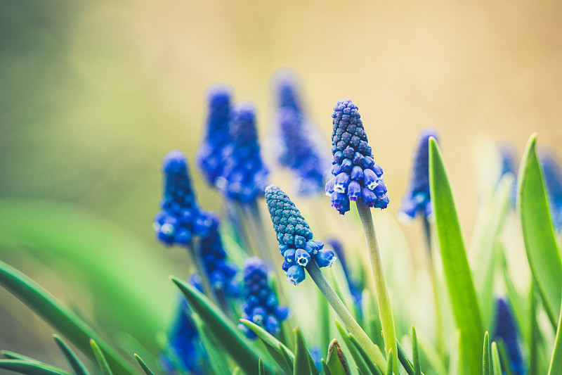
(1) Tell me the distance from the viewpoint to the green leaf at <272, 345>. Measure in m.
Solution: 0.22
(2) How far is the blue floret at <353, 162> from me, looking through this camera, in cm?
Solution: 20
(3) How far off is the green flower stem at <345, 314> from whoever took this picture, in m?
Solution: 0.20
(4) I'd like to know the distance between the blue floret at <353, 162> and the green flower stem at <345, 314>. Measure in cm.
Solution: 5
